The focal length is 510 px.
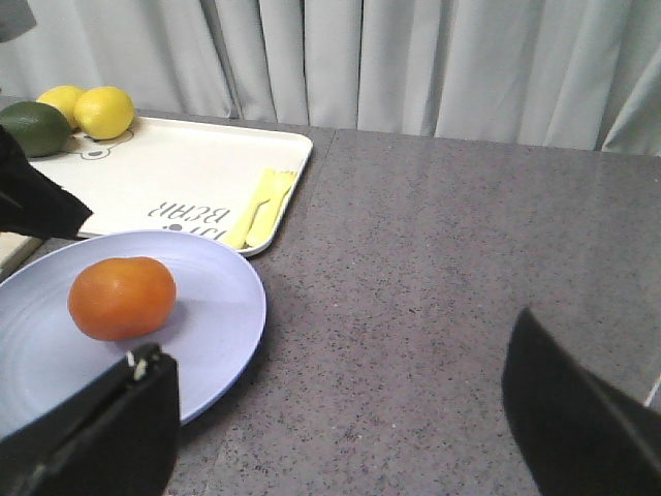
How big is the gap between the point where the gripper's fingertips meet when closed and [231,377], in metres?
0.253

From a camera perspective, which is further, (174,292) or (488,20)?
(488,20)

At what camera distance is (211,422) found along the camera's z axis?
358 mm

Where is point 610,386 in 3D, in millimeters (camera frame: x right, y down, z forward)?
(49, 26, 89)

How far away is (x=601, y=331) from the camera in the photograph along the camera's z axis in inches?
17.12

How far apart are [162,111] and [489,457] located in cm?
65.9

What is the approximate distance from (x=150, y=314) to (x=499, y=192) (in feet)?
1.385

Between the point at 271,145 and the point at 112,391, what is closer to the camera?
the point at 112,391

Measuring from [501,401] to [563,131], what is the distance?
0.453 metres

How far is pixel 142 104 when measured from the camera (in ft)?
2.565

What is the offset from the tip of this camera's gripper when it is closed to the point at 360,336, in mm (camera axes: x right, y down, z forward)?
(25, 52, 307)

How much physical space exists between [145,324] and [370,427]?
18.1cm

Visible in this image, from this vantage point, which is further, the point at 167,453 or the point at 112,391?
the point at 167,453

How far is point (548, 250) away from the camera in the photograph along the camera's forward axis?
1.709 ft

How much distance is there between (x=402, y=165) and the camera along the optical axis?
0.656 m

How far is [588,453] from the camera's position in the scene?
8.2 centimetres

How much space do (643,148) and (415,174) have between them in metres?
0.327

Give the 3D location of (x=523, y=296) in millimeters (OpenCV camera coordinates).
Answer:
(179, 55, 467)

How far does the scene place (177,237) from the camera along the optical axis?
0.480 meters

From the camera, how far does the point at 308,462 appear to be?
0.336 meters

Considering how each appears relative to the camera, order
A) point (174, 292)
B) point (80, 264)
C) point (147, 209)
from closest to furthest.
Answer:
1. point (174, 292)
2. point (80, 264)
3. point (147, 209)

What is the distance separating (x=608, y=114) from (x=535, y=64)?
12.6 centimetres

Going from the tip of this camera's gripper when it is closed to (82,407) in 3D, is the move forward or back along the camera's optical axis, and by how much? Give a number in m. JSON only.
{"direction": "back", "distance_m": 0.031}

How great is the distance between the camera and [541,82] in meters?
0.665

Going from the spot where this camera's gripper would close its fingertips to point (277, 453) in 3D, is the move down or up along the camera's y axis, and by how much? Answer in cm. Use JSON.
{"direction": "down", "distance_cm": 11.2}

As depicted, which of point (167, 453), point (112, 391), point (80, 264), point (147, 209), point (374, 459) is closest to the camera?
point (112, 391)

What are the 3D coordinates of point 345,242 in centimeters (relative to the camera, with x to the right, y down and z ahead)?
(1.9, 0.6, 52.5)
